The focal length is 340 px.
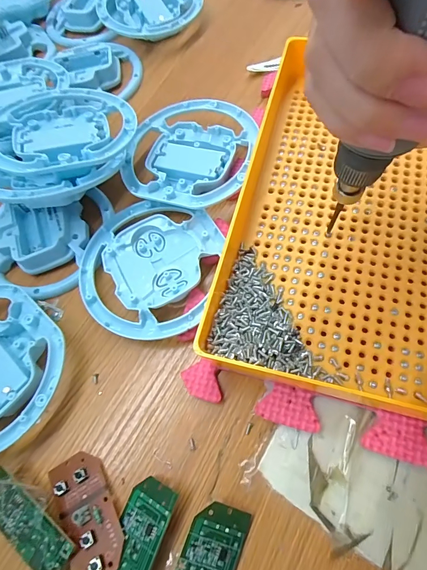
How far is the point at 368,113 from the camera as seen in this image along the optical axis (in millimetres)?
105

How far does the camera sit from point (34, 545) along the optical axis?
0.176 m

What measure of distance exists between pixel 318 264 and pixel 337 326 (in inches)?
1.54

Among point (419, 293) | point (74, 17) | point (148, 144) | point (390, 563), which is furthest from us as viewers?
point (74, 17)

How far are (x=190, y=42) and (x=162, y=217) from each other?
0.218 m

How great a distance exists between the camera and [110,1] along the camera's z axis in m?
0.345

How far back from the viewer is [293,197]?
228mm

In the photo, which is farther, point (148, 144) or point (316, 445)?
point (148, 144)

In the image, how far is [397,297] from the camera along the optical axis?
19.2cm

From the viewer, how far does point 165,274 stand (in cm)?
22.9

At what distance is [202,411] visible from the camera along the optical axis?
0.662 feet

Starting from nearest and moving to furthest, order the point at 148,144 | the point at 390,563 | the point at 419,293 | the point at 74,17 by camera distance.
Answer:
the point at 390,563 → the point at 419,293 → the point at 148,144 → the point at 74,17

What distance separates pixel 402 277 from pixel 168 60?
0.973 ft

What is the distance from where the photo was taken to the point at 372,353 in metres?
0.182

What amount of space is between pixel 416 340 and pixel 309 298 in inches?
2.34

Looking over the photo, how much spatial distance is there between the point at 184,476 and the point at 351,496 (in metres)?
0.088

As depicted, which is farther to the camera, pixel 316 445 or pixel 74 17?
pixel 74 17

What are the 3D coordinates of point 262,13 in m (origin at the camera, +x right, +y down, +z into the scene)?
(0.050, -0.280, 0.349)

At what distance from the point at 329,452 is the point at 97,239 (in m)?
0.201

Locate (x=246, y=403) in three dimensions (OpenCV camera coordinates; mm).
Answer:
(20, 70, 200)

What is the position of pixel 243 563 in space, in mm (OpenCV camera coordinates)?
(15, 137, 167)

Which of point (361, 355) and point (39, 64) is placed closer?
point (361, 355)

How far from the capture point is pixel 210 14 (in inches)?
13.86
